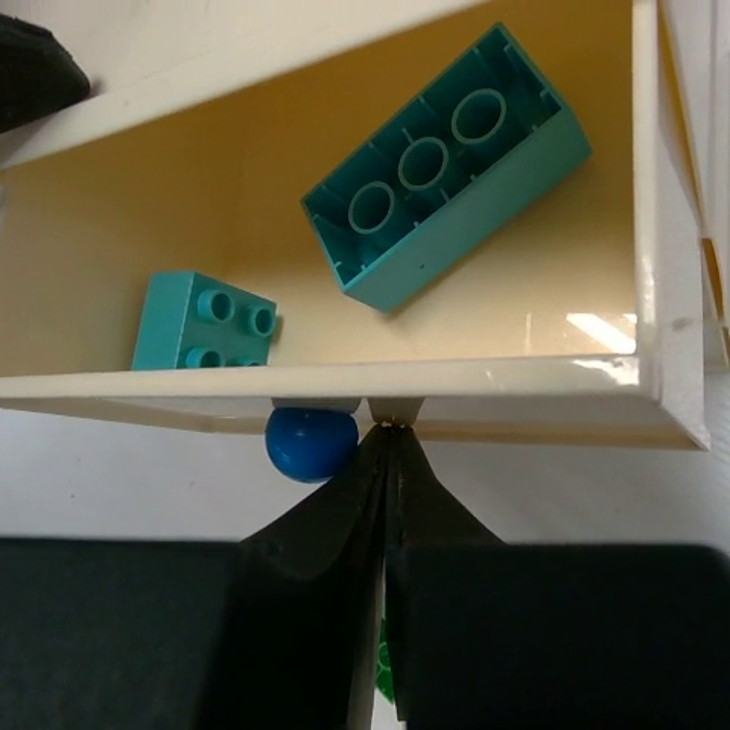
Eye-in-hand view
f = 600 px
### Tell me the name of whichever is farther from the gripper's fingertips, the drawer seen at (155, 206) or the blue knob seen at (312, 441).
drawer

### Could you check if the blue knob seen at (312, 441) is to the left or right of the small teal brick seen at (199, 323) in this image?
right

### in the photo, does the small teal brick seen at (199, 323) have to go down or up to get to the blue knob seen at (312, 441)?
down

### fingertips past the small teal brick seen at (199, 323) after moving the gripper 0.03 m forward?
no

